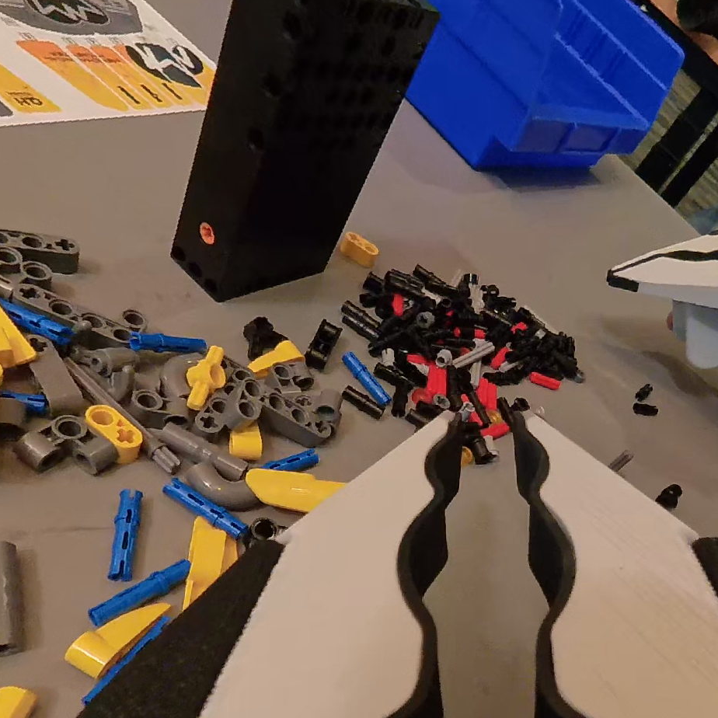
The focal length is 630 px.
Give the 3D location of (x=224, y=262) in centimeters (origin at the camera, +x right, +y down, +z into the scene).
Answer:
(-3.9, -2.7, 23.3)

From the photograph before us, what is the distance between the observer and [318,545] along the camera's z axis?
0.093 metres

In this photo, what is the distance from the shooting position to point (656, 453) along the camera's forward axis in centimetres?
29.2

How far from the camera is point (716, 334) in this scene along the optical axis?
309 millimetres

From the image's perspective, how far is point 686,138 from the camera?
61.57 inches

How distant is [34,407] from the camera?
181mm

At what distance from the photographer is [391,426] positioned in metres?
0.233

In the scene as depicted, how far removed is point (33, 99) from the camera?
0.283 meters

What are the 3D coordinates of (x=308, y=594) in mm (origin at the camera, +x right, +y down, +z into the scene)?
(-6, 33, 84)

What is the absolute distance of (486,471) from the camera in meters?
0.235

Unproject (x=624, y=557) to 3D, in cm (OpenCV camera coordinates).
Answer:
(3.9, 2.9, 8.1)

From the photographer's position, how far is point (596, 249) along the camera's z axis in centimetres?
43.7
